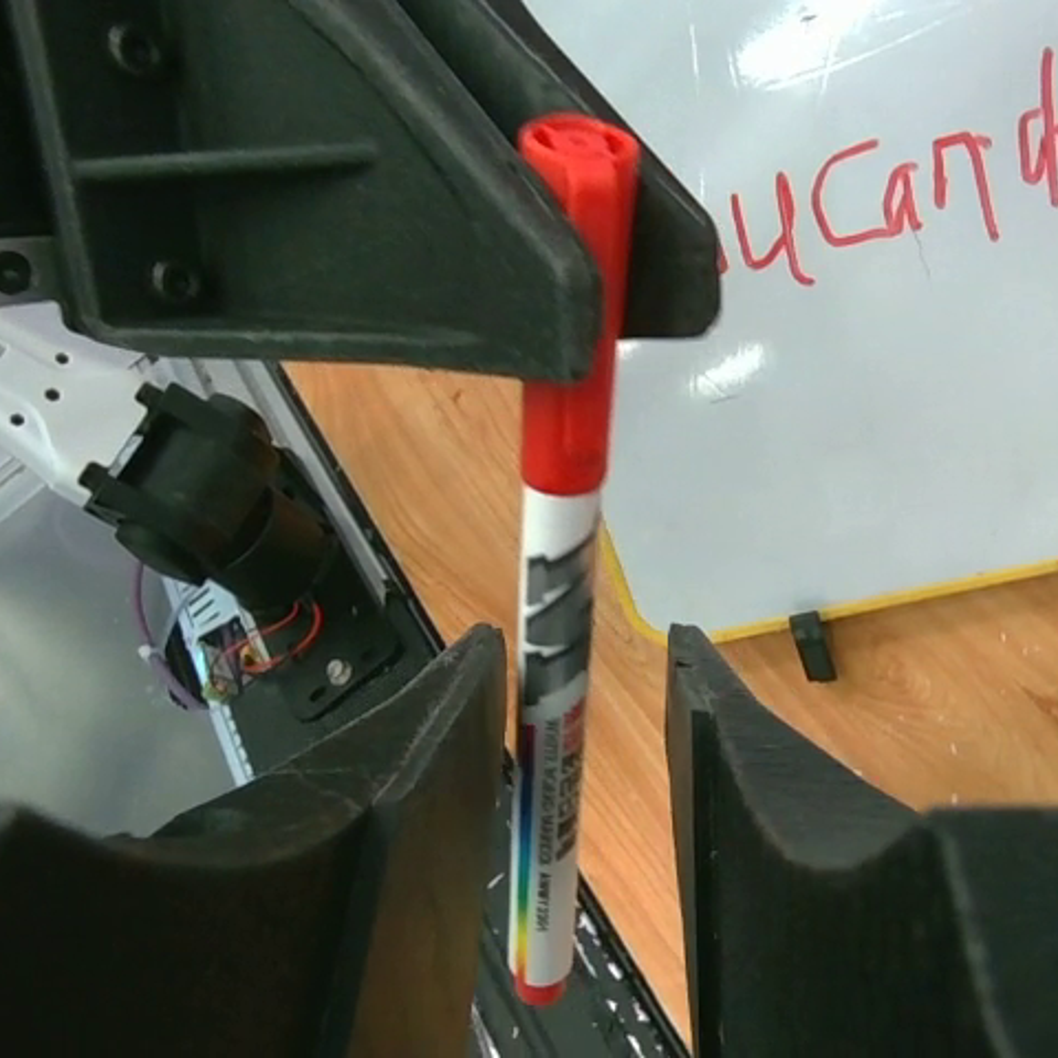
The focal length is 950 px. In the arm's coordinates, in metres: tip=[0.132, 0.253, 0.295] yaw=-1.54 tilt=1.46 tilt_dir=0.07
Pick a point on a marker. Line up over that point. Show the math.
Marker: at (554, 728)
Spot straight below the gripper: (852, 951)
Error right in the picture ≈ 0.000 m
Error up in the picture ≈ -0.018 m, after correcting for the viewing angle (in raw pixels, the point is above the landing spot)
Picture right, in the arm's axes = (cos(yaw), sin(yaw)) = (cos(-1.54), sin(-1.54)) = (0.031, -1.000)
Picture up, in the arm's axes = (-sin(yaw), cos(yaw)) = (1.000, 0.031)
Move = error right · picture right + error up · picture up = 0.000 · (0.031, -1.000) + (-0.018) · (1.000, 0.031) = (-0.018, -0.001) m
New position = tip + move = (0.132, 0.253) + (-0.018, -0.001) = (0.114, 0.252) m
Distance to move = √((-0.018)² + (-0.001)²) = 0.018 m
Lined up to begin with (within 0.02 m)? 0.018 < 0.02, so yes
